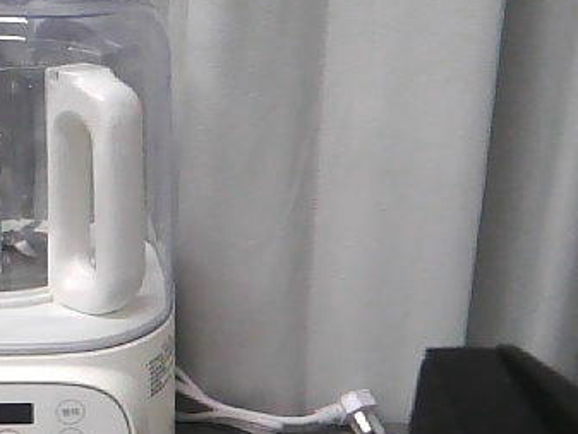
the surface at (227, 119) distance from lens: 654 millimetres
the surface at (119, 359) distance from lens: 504 millimetres
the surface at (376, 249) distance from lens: 714 millimetres
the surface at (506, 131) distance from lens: 716 millimetres
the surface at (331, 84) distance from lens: 680 millimetres
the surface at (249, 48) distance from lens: 643 millimetres
